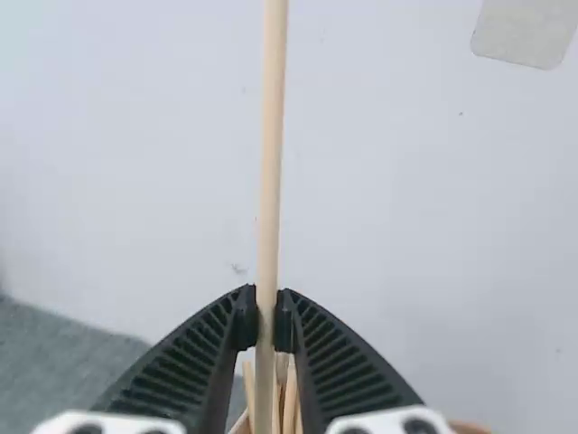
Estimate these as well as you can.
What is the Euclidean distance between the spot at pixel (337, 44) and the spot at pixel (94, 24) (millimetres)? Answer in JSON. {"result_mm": 184}
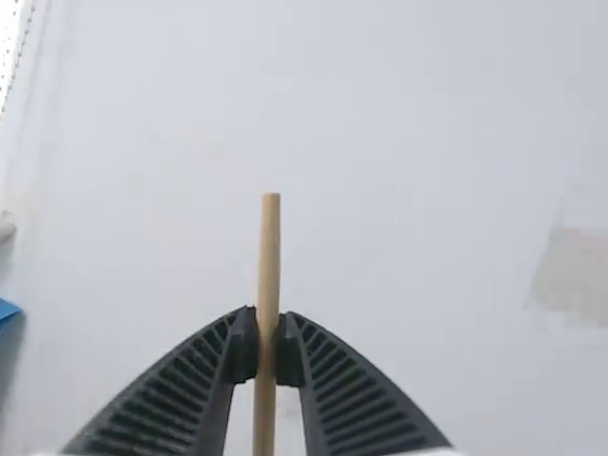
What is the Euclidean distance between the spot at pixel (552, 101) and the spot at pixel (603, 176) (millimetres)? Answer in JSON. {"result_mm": 59}
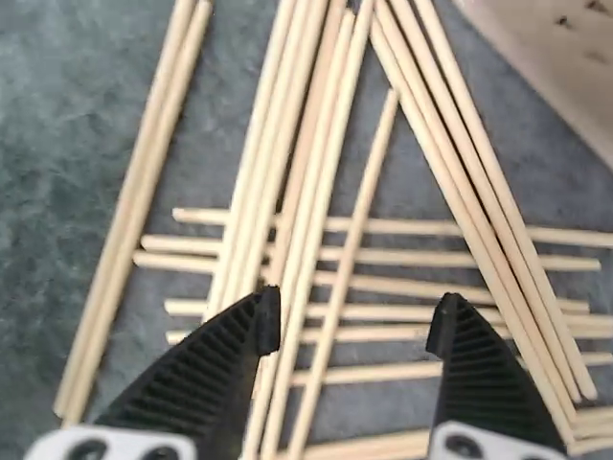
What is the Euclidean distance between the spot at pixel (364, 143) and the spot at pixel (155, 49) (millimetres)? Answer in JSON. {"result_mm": 95}
